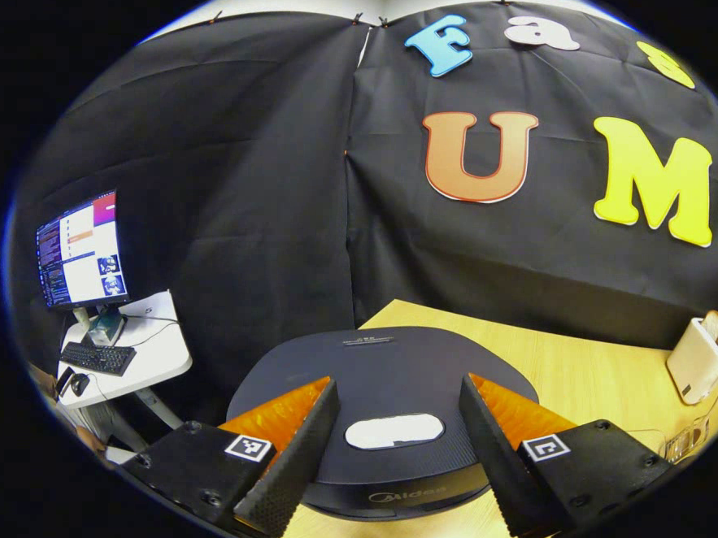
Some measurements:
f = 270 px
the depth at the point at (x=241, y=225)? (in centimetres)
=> 73.3 centimetres.
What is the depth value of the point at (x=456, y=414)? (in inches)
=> 4.8 inches.
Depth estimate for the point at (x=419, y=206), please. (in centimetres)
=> 64.3 centimetres.
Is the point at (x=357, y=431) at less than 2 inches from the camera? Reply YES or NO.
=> NO.
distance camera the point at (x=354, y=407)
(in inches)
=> 5.6 inches.
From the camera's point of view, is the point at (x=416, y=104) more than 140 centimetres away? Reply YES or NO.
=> NO.
